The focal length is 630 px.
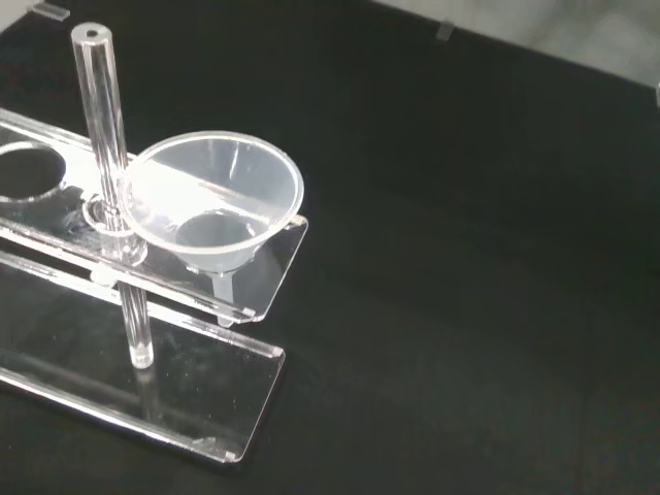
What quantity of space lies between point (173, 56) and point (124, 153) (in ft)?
1.466

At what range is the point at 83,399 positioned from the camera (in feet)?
1.500

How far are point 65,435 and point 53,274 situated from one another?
5.55 inches

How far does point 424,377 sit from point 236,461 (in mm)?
162

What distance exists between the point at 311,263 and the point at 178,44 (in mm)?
346

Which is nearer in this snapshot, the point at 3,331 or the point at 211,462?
the point at 211,462

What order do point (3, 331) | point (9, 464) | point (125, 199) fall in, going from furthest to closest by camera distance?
point (3, 331) → point (9, 464) → point (125, 199)

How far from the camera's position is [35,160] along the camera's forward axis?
1.203ft

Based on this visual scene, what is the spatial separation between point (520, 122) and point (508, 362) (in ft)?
1.088

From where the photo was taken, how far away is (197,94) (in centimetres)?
69.1

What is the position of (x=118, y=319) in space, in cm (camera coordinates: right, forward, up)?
(-17.0, 50.1, -5.6)

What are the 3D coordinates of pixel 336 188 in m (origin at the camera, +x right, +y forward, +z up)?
(0.004, 0.631, 0.061)

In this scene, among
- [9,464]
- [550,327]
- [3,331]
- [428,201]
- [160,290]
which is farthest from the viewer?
[428,201]

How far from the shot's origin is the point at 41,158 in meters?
0.369

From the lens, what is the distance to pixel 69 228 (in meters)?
0.339

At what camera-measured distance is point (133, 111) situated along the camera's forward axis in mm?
659

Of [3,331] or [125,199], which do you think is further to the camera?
[3,331]

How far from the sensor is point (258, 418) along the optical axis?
46.7 centimetres

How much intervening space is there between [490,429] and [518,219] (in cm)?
23.7

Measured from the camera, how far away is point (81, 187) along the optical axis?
14.01 inches

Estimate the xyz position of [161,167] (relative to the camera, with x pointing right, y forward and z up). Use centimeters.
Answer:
(-9.2, 34.0, 4.4)

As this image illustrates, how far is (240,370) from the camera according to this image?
0.488 meters

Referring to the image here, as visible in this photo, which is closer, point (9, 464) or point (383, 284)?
point (9, 464)
